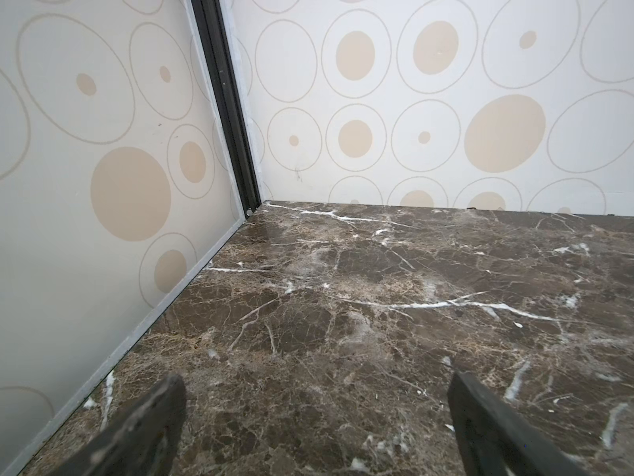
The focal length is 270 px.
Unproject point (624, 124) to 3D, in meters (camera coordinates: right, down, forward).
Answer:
(0.419, -0.145, 0.359)

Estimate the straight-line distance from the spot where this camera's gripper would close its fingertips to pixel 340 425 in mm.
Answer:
124

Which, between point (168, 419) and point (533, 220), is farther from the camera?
point (533, 220)

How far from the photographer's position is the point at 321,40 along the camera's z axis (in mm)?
400

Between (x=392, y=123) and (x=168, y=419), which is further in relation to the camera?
(x=392, y=123)

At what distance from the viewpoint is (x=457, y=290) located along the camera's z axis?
0.937 ft

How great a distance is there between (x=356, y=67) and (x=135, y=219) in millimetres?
368

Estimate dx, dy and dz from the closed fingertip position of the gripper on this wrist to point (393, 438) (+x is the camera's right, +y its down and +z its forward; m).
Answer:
(0.053, 0.078, 0.088)

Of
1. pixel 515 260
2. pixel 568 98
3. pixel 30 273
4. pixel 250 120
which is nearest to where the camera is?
pixel 30 273

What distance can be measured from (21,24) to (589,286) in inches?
22.38

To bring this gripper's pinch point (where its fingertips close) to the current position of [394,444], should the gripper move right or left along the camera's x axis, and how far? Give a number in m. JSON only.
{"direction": "right", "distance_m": 0.053}

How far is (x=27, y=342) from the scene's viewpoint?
234 millimetres

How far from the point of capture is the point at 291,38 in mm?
408

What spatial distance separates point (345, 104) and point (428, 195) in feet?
0.67

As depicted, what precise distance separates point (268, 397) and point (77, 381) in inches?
8.49

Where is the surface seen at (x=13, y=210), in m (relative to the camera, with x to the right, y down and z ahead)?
(-0.251, -0.021, 0.221)

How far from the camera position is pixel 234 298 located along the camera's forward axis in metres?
0.31

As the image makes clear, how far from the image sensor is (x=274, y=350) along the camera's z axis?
247 millimetres

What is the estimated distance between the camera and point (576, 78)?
0.35m

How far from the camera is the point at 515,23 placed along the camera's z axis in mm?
339

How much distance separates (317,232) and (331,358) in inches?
7.94

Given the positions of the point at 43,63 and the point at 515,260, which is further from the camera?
the point at 515,260

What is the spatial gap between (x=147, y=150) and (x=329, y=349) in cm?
31.5

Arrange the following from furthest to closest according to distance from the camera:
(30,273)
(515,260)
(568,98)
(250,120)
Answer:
(250,120), (568,98), (515,260), (30,273)

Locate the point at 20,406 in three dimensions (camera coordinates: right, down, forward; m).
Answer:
(-0.257, 0.136, 0.231)

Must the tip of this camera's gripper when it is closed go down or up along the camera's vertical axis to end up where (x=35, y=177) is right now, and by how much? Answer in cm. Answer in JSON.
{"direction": "up", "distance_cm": 10.0}

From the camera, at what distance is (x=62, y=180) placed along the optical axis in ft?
0.83
